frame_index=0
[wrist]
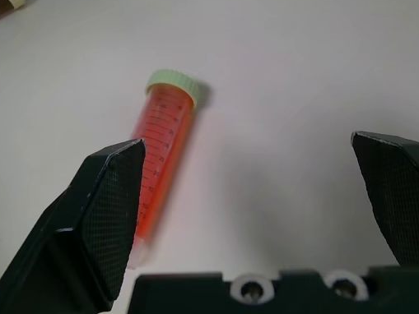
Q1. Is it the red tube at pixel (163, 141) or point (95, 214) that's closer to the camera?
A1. point (95, 214)

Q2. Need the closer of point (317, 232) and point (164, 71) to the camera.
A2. point (317, 232)

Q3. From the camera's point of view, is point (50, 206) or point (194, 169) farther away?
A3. point (194, 169)

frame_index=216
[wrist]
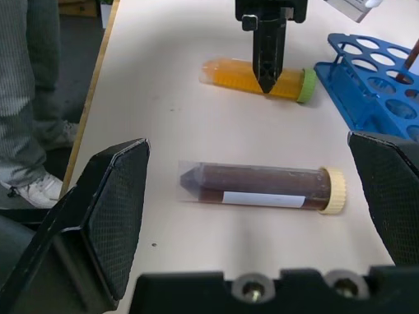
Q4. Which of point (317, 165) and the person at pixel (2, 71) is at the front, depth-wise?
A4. point (317, 165)

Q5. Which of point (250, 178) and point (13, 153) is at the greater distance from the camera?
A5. point (13, 153)

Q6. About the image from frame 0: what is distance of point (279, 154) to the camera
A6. 17.9 centimeters

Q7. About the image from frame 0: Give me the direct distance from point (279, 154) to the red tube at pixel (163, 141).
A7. 6.5 centimeters

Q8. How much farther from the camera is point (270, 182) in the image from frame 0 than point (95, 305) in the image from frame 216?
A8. 10.1 centimeters

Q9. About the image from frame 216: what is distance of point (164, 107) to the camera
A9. 28.8 centimeters

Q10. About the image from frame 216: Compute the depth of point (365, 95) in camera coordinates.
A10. 28.6 centimeters

